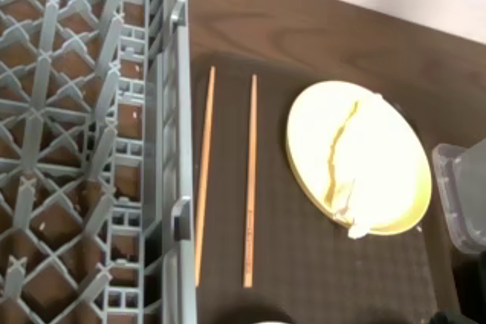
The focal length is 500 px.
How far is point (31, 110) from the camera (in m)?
0.43
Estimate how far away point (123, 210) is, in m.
0.42
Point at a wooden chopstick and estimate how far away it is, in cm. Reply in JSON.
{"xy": [208, 124], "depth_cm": 50.2}
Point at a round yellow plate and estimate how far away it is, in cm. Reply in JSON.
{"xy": [392, 178], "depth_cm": 56.1}
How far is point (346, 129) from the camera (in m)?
0.57
